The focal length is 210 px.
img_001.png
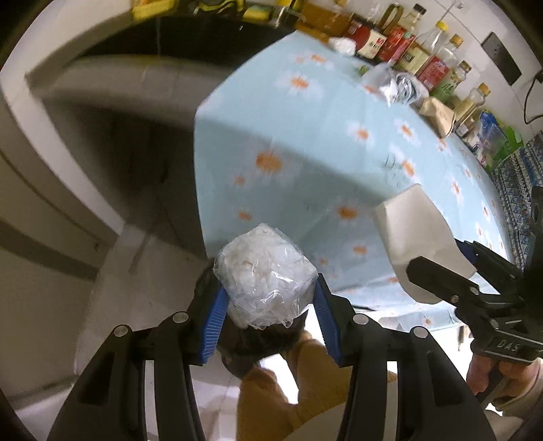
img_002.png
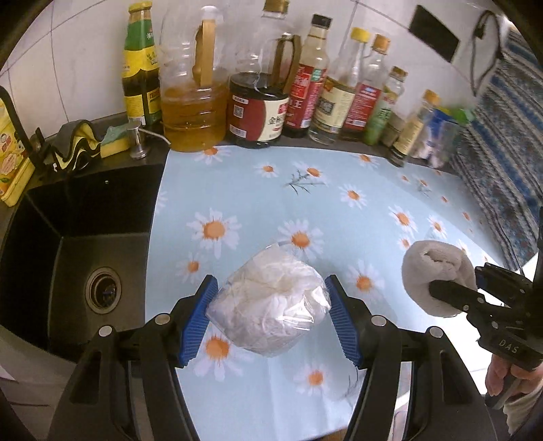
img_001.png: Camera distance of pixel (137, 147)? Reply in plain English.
About 27.3 centimetres from the camera.
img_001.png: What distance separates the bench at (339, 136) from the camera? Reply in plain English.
Its depth is about 20.2 centimetres.
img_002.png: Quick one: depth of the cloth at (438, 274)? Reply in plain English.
I'd say 12.2 centimetres.
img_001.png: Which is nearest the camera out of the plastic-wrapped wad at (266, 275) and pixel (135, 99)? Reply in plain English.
The plastic-wrapped wad at (266, 275) is closest.
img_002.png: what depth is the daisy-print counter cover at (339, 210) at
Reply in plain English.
The daisy-print counter cover at (339, 210) sits about 29.7 centimetres away.
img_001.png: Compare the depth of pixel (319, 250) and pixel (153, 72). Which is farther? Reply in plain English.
Pixel (319, 250).
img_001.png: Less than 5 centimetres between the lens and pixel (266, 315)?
No.
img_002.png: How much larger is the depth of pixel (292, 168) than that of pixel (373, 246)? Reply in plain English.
Depth difference is 5.7 centimetres.
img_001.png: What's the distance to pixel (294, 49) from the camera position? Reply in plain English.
Close to 27.1 centimetres.
